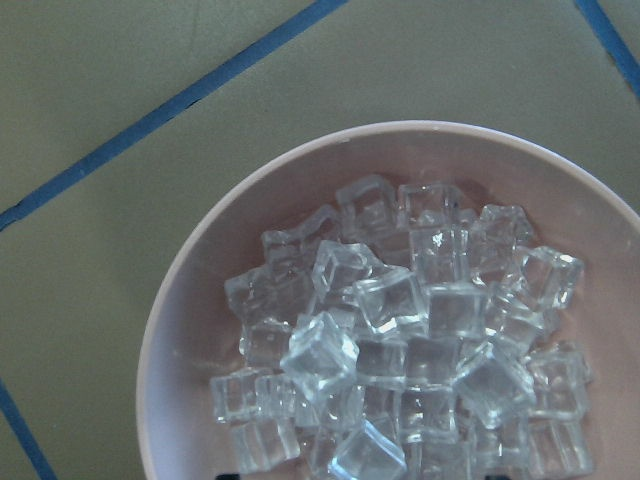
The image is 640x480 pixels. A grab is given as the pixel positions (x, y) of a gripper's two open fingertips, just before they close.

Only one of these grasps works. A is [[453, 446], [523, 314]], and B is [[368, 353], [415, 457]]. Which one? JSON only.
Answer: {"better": "A", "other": "misses"}

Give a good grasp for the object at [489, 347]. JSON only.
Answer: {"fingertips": [[441, 422], [517, 328]]}

